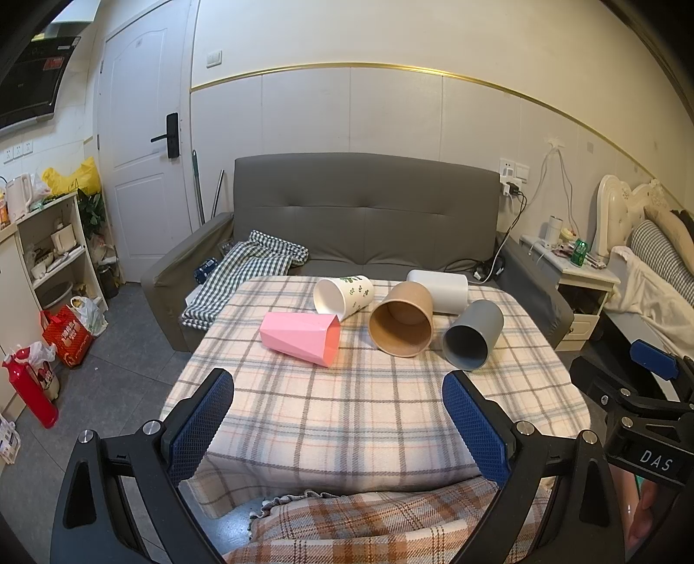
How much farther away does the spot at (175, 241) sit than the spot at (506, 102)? About 577 mm.
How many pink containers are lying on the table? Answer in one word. One
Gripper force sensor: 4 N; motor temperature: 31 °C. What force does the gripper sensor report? 4 N
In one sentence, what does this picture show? It shows a living space where gripper jaws face a cloth-covered table holding several tipped-over containers, with a grey sofa behind it.
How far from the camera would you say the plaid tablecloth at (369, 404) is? Approximately 290 mm.
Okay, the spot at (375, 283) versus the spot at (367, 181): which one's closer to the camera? The nearer one is the spot at (375, 283).
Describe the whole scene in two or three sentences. A table with a checked cloth stands in front of a grey sofa, with several cup-like containers lying on their sides on top of it. A white door and a cluttered shelf are on the left, while a small side table and part of a bed are on the right. Black gripper jaws with blue pads reach in from the bottom of the view.
